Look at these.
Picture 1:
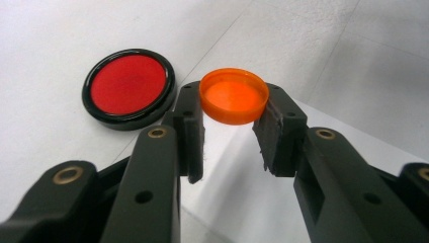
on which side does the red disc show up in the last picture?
left
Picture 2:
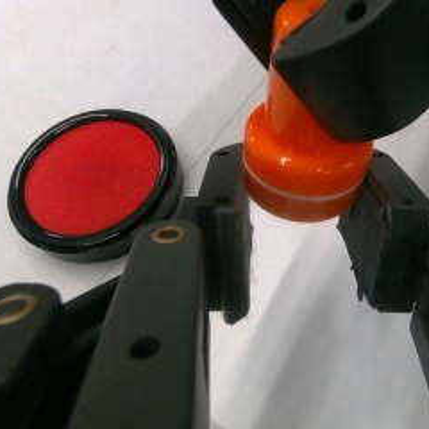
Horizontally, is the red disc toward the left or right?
left
